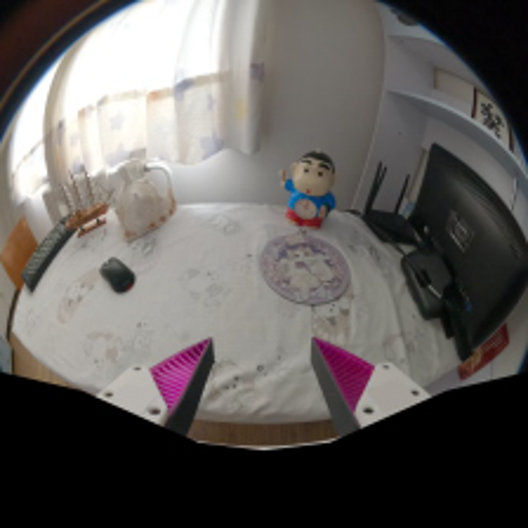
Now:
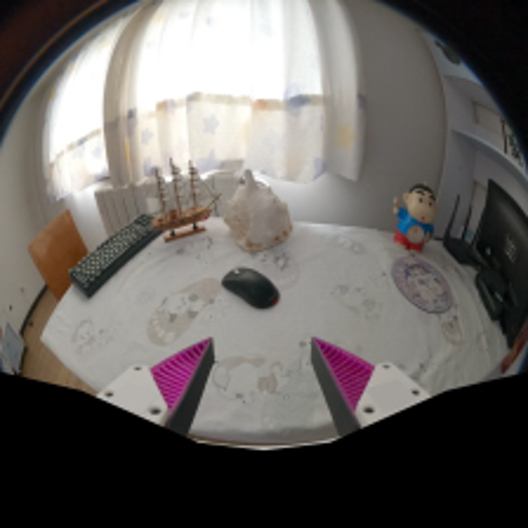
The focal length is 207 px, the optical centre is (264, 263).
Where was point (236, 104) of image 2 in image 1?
[140, 97]
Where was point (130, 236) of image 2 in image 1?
[55, 237]
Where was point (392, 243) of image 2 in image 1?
[281, 220]
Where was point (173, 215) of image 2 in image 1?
[79, 215]
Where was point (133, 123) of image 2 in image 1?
[62, 132]
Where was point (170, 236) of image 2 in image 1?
[81, 232]
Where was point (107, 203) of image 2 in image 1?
[51, 203]
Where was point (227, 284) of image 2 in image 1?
[102, 272]
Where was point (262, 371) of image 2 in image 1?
[109, 344]
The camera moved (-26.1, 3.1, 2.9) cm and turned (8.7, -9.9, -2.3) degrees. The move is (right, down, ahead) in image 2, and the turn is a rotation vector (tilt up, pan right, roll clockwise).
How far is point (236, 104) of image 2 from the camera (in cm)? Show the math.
Same point in image 1: (140, 97)
Lens distortion: too large to triangulate
Depth ≈ 62.4 cm
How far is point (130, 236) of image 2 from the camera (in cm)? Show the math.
Same point in image 1: (55, 237)
Lens distortion: too large to triangulate
Depth ≈ 51.8 cm
